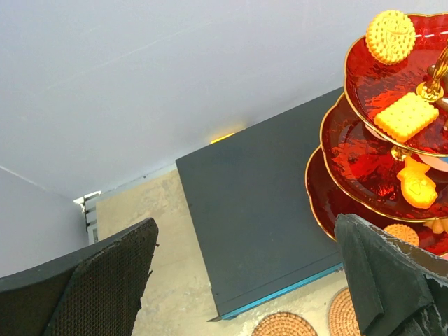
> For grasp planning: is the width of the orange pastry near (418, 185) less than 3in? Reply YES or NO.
YES
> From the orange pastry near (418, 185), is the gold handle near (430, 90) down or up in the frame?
up
